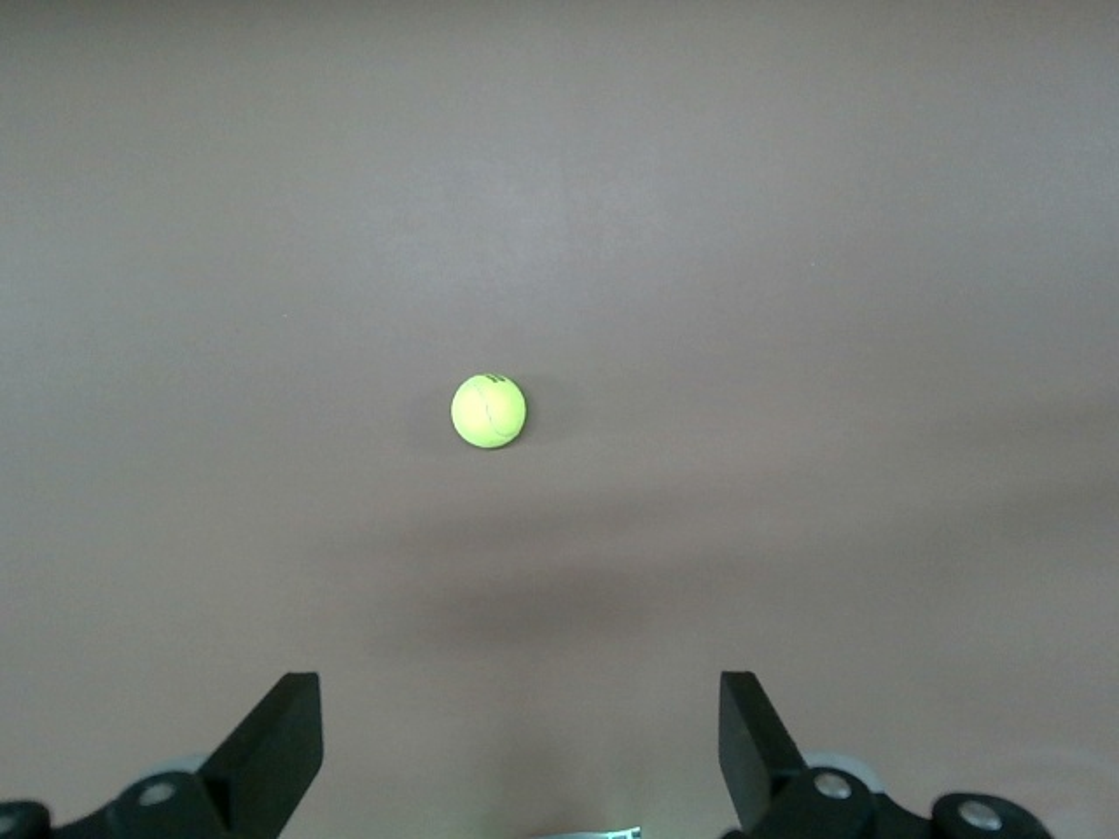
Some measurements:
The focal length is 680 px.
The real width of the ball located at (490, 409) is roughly 6.8 cm.
